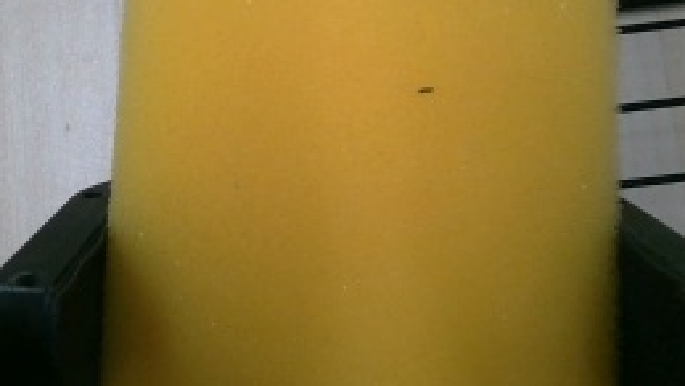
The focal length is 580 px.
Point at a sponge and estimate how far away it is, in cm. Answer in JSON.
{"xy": [361, 181], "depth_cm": 6.5}
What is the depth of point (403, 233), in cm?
6.5
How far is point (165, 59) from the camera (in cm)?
6.8
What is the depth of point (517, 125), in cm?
6.7
